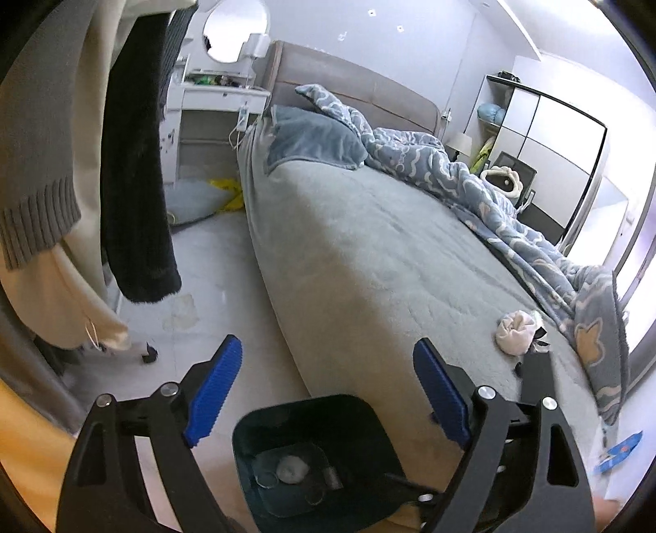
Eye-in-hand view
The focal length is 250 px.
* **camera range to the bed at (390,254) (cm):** 45
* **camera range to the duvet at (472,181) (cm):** 81
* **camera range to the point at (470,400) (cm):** 7
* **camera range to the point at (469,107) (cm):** 197
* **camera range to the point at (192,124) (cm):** 122
